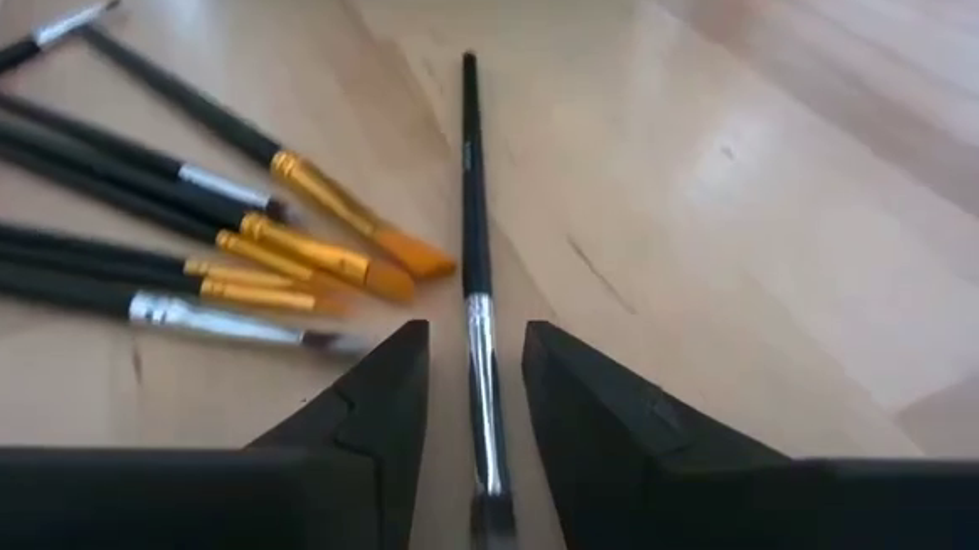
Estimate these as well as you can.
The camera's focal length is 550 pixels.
In the gripper's forward direction, the gap from the tips to the silver ferrule at pixel 158,312 measures 1.2 cm.
From the hand camera's perspective, the gold ferrule at pixel 333,258 is offset from the gripper centerline by 1.0 cm up.
To bring the fingertips to the dark handle at pixel 232,130, the gripper must move 7.1 cm to the left, 3.3 cm up and 6.7 cm forward.
Moving straight along its axis, the tool tip reaches the level of the gold ferrule at pixel 333,258 after 2.2 cm.
In the gripper frame, the vertical correction needed to align with the thin dark-handled brush at pixel 492,508 is 1.7 cm down.
